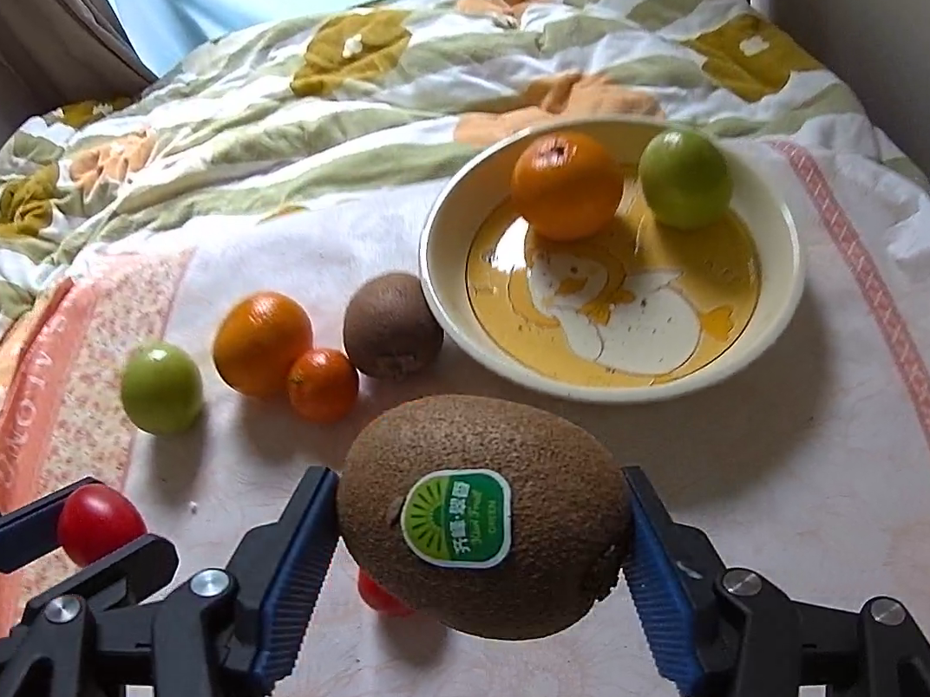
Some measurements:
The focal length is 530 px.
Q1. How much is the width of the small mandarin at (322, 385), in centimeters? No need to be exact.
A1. 4 cm

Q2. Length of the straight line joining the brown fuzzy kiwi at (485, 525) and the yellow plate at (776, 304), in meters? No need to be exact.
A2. 0.20 m

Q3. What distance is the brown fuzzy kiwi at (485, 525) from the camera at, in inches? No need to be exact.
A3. 3 in

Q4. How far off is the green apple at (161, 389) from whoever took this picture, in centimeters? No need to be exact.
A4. 26 cm

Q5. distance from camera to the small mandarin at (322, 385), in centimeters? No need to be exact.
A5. 25 cm

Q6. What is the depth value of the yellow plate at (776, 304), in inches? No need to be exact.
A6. 9 in

